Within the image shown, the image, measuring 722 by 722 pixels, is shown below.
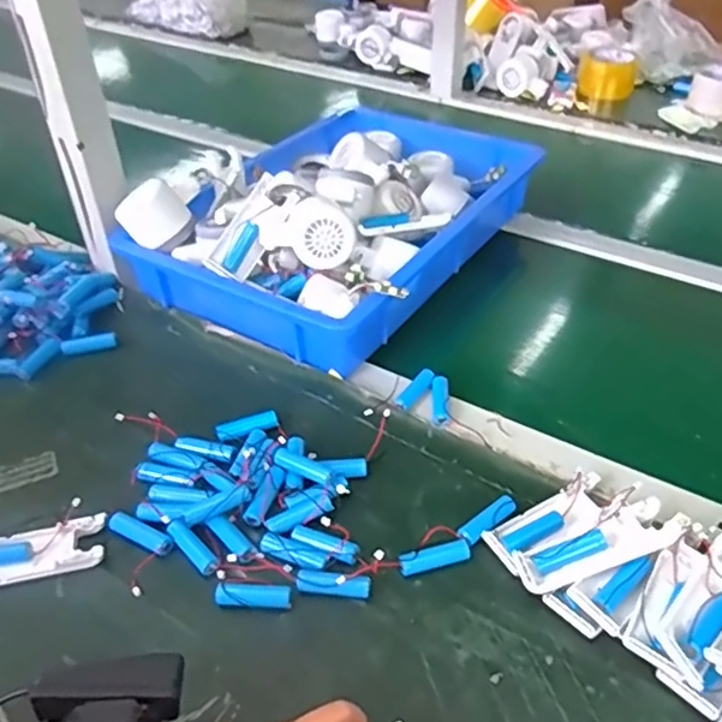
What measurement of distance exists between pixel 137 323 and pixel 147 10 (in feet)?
3.373

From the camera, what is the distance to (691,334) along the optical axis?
71.9cm

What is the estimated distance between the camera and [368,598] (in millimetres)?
459

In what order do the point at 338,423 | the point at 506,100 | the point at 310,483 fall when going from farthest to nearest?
the point at 506,100
the point at 338,423
the point at 310,483

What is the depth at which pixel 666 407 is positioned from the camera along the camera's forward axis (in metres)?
0.721

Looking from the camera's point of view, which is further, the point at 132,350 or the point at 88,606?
the point at 132,350

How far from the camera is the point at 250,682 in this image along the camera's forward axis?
418mm

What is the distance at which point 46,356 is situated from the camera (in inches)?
25.81

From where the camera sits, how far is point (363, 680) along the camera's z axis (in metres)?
0.413

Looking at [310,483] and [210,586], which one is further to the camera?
[310,483]

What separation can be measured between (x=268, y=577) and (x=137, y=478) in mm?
133

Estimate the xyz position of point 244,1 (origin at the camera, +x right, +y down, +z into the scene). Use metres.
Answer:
(-0.231, -0.711, 1.444)

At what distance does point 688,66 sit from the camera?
1.142 meters

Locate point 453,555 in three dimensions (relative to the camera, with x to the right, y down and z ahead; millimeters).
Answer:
(65, 137, 473)

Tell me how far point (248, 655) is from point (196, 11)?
1.318m

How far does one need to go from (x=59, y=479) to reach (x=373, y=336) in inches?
11.28

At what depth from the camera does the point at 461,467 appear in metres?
0.545

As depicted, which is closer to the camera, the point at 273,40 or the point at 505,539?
the point at 505,539

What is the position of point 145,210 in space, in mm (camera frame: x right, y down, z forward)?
(-196, -135, 650)

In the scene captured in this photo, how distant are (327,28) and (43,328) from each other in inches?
36.49

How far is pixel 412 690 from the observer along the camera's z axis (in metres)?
0.407

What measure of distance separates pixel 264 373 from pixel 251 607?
23.1 cm

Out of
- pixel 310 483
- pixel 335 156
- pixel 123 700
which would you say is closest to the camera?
pixel 123 700
